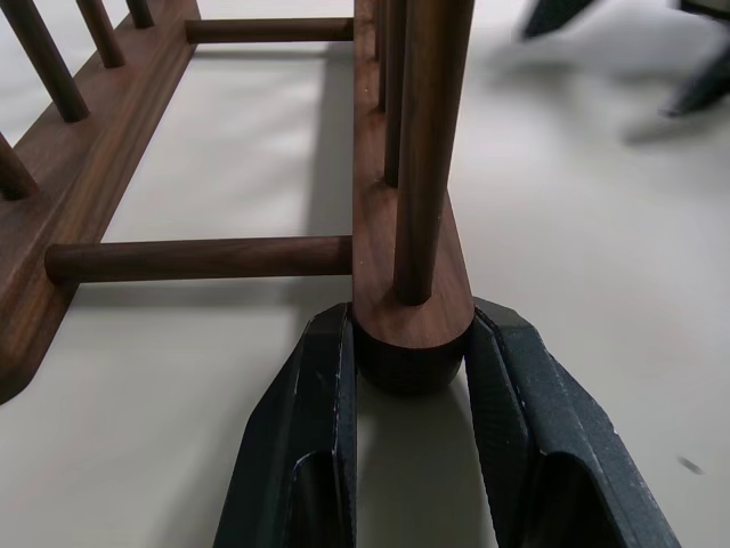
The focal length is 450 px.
Q: What's the depth to the spot at pixel [574, 477]?
A) 0.058 m
B) 0.026 m
C) 0.039 m
A: A
Q: depth from camera for the spot at pixel [428, 151]
A) 0.010 m
B) 0.019 m
C) 0.035 m
D) 0.065 m
A: D
Q: How far from the spot at pixel [51, 87] is the spot at pixel [428, 151]?
A) 0.132 m
B) 0.630 m
C) 0.288 m
A: A
Q: Could you check if the spot at pixel [51, 87] is closer to the camera than 0.1 m?
A) No
B) Yes
A: A
Q: how far away is the spot at pixel [89, 507] from the spot at pixel [411, 305]
A) 0.042 m
B) 0.074 m
A: B
